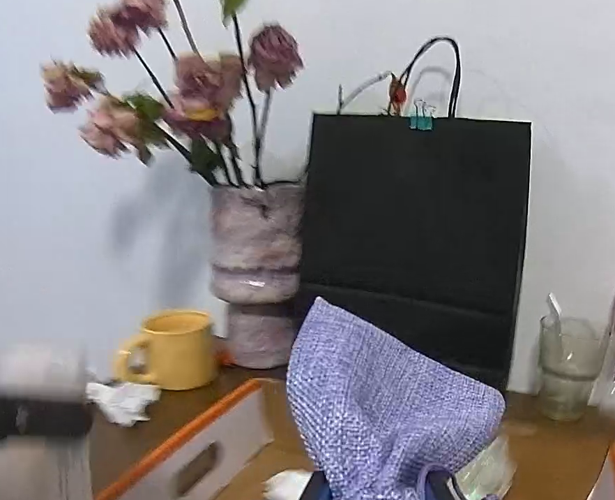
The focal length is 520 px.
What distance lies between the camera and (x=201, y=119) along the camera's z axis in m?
0.546

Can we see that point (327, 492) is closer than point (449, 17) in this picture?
Yes

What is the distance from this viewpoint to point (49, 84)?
0.630m

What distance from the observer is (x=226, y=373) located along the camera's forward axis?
672 mm

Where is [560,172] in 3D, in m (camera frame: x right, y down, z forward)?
(0.295, -0.104, 0.567)

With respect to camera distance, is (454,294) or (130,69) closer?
(454,294)

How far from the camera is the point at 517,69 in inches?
22.53

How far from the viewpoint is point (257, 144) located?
60.6cm

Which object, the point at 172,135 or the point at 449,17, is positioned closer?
the point at 449,17

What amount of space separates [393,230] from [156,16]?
356mm

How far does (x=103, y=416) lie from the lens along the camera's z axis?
552mm

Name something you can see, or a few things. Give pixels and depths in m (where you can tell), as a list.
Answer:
- yellow mug (173, 349): 0.610 m
- glass (567, 376)
- orange cardboard box (185, 459): 0.373 m
- black paper bag (416, 248): 0.549 m
- purple knit pouch (386, 438): 0.132 m

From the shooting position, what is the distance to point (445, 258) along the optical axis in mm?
534

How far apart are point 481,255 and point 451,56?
0.886ft

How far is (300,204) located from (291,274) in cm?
9.1

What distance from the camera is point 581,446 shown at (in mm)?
355

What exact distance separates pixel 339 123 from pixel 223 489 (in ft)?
1.320

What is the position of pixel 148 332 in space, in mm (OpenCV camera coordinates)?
(-196, 94, 612)
